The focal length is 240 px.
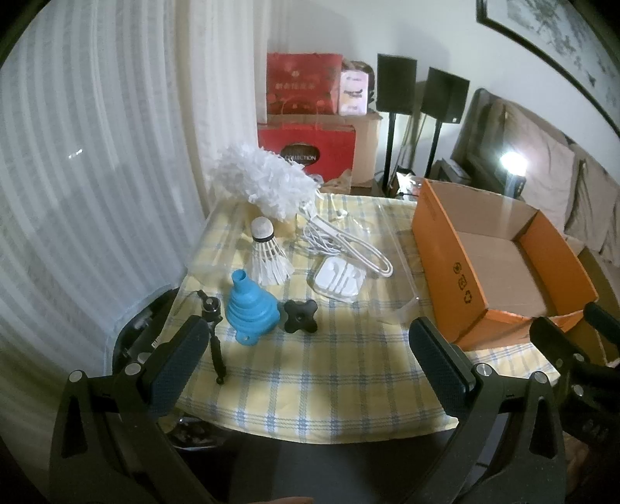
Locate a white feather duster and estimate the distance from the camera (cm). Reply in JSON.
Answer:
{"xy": [264, 178], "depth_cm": 29.2}

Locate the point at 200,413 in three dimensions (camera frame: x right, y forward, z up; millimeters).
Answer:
(-106, 177, -161)

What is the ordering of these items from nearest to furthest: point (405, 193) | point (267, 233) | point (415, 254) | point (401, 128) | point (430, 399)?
point (430, 399) → point (267, 233) → point (415, 254) → point (405, 193) → point (401, 128)

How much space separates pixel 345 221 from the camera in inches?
15.52

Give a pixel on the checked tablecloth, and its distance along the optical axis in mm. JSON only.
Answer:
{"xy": [310, 368], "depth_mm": 217}

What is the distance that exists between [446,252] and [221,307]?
0.905 ft

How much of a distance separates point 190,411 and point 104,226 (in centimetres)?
34.6

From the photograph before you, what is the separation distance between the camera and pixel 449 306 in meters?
0.225

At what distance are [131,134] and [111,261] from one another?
0.240 m

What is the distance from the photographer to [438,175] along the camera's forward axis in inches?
41.89

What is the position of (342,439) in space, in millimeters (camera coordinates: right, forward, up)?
(31, 167, -172)

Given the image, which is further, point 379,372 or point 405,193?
point 405,193

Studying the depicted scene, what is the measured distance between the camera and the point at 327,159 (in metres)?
0.676

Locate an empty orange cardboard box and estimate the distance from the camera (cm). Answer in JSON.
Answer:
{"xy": [438, 240], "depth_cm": 27.2}

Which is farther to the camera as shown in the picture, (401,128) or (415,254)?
(401,128)

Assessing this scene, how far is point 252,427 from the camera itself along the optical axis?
0.173m

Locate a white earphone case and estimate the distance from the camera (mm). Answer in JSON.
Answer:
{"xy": [341, 279], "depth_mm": 293}

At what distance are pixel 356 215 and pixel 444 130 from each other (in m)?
0.966

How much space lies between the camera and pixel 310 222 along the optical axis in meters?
0.327

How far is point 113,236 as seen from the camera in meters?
0.336

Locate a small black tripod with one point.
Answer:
[213,333]

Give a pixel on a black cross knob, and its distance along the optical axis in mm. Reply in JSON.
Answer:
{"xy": [300, 316], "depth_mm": 244}

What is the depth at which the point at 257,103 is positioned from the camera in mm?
627
